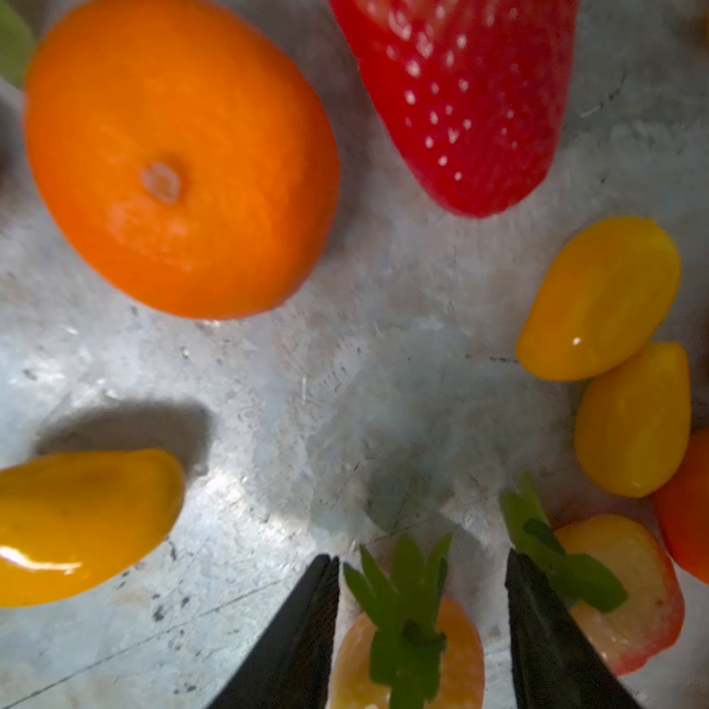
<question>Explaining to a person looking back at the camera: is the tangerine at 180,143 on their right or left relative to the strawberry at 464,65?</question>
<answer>right</answer>
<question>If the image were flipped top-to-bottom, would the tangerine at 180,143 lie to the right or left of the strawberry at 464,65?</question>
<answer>left</answer>
